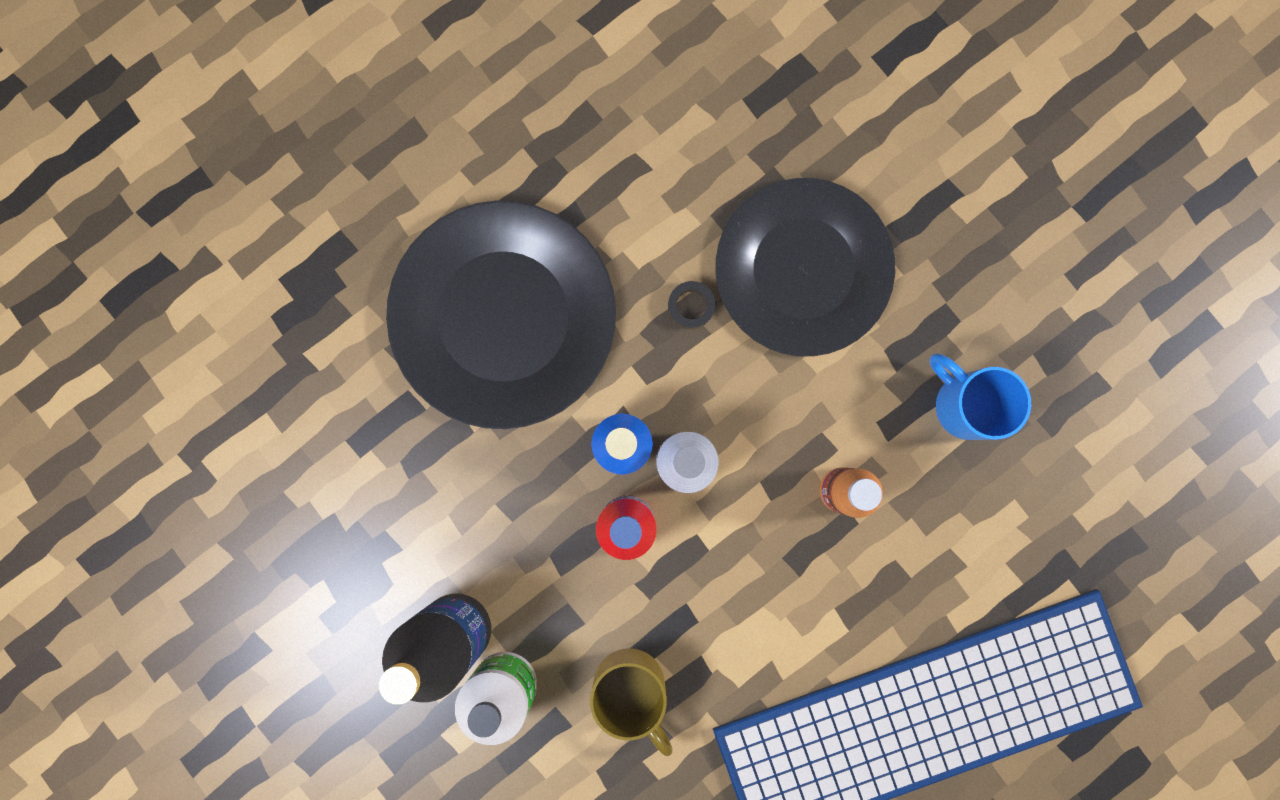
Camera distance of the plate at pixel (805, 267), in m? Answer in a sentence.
By my estimate, the plate at pixel (805, 267) is 1.27 m from the camera.
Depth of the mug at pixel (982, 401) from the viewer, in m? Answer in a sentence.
The distance between the lens and the mug at pixel (982, 401) is 1.26 m.
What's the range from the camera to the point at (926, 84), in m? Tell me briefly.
The depth of the point at (926, 84) is 1.28 m.
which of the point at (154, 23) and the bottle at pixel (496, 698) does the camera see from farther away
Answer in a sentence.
Depth comparison of the point at (154, 23) and the bottle at pixel (496, 698): the farther is the point at (154, 23).
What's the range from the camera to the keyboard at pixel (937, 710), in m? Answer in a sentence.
The distance between the lens and the keyboard at pixel (937, 710) is 1.24 m.
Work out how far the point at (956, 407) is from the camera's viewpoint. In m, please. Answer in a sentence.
The photo places the point at (956, 407) at a depth of 1.18 m.
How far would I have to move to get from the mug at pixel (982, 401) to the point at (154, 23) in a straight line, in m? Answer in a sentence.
Measured point to point, the mug at pixel (982, 401) and the point at (154, 23) are 0.99 m apart.
